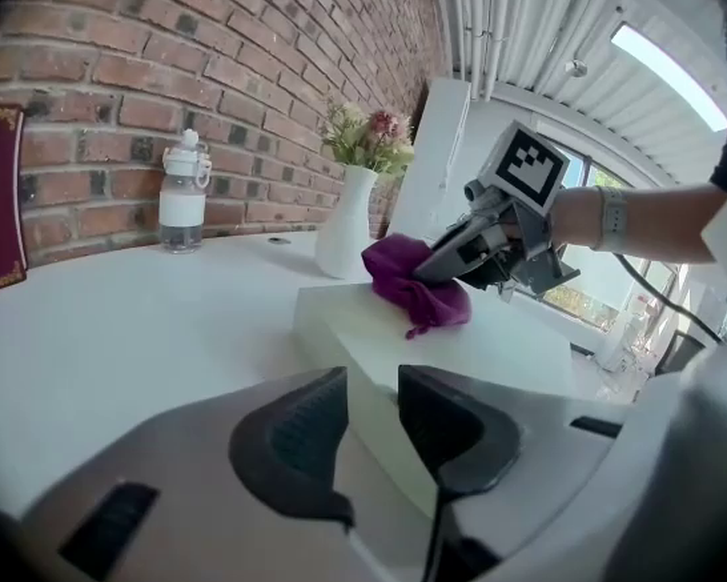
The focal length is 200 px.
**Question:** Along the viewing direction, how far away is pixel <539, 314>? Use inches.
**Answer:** 85.2 in

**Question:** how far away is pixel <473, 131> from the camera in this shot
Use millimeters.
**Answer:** 1762 mm

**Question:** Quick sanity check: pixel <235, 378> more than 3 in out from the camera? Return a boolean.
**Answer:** true

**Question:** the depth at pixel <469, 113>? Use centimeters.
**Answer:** 170.0 cm

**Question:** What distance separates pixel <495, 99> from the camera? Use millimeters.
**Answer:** 1527 mm

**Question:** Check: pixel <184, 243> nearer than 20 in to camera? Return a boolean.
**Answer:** true

